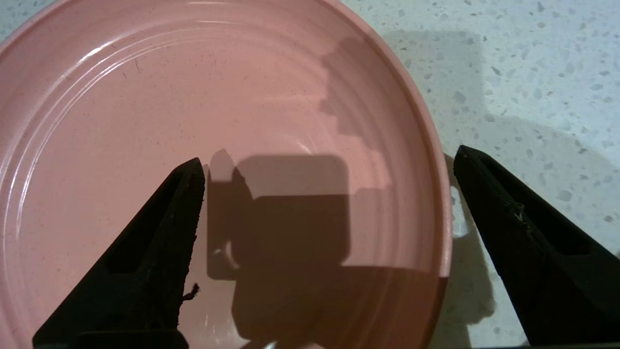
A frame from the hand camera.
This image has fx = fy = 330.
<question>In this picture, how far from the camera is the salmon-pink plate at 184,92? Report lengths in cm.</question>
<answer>14.8 centimeters.</answer>
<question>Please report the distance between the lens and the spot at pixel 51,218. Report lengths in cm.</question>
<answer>14.3 centimeters.</answer>
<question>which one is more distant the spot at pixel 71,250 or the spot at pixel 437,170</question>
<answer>The spot at pixel 71,250.</answer>
